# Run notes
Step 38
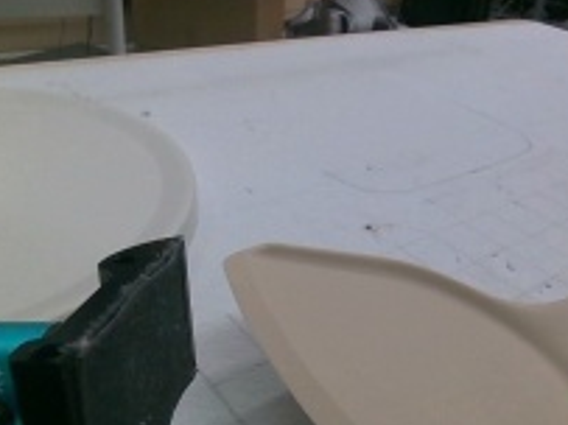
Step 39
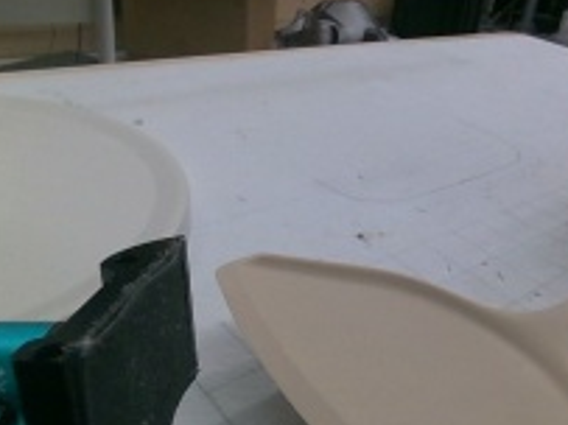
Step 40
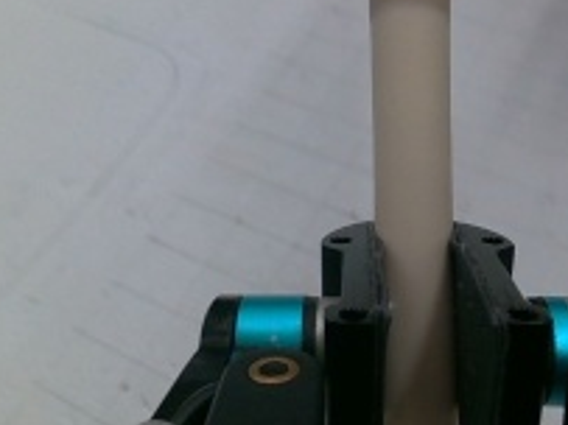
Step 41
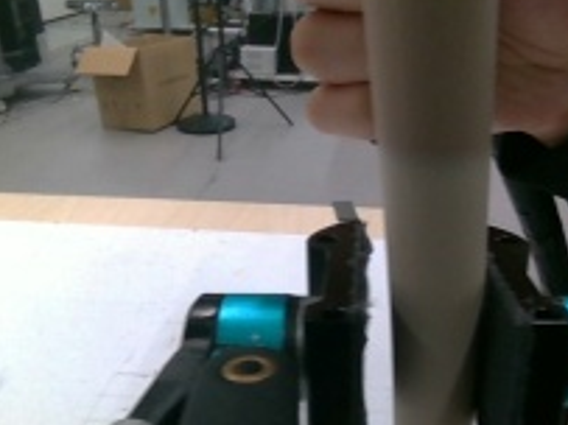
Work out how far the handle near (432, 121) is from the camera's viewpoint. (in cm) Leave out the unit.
7.1
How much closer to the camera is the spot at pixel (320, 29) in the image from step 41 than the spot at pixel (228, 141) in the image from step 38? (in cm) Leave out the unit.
14.6
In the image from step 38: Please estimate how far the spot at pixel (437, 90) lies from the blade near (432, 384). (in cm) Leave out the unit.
31.4
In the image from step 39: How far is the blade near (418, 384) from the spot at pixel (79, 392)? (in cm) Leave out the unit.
11.3
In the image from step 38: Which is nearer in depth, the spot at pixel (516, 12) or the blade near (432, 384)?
blade near (432, 384)
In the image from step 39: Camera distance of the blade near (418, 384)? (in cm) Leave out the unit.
16.0
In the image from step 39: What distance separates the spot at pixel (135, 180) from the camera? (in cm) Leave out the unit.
26.6
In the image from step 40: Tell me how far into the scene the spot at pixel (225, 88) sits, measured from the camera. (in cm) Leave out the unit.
26.0
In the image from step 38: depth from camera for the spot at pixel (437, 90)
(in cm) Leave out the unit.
42.5
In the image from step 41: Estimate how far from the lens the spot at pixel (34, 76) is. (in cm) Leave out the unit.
365.0
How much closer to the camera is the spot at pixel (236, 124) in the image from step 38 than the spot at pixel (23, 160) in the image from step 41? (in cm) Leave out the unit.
227.0
